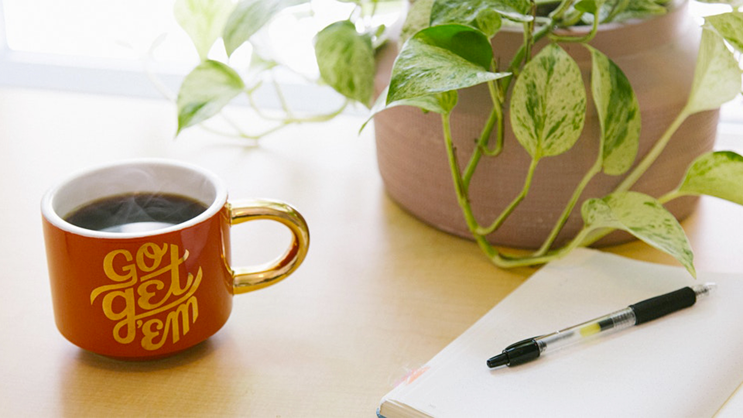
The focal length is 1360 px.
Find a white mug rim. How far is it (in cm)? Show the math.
Pixel: (121, 165)
Edge pixels: (42, 207), (225, 189)
Span in the image = √((225 - 42)² + (207 - 189)²) = 184 px
Actual span ≈ 9.2 cm
Depth = focal length × actual span / span in the image = 1360 × 9.2 / 184 = 68.0 cm
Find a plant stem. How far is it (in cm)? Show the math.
Pixel: (642, 171)
Edge pixels: (587, 245), (688, 112)
Span in the image = √((688 - 587)² + (245 - 112)²) = 167 px
Actual span ≈ 9.4 cm
Depth = focal length × actual span / span in the image = 1360 × 9.4 / 167 = 76.6 cm
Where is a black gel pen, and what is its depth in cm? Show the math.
Pixel: (601, 326)
Edge pixels: (487, 364), (713, 288)
Span in the image = √((713 - 487)² + (364 - 288)²) = 238 px
Actual span ≈ 12.3 cm
Depth = focal length × actual span / span in the image = 1360 × 12.3 / 238 = 70.3 cm
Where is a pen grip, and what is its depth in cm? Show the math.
Pixel: (663, 305)
Edge pixels: (634, 314), (695, 294)
Span in the image = √((695 - 634)² + (314 - 294)²) = 64 px
Actual span ≈ 3.4 cm
Depth = focal length × actual span / span in the image = 1360 × 3.4 / 64 = 72.2 cm
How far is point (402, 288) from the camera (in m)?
0.770
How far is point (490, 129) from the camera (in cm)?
75.1
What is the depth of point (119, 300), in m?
0.658
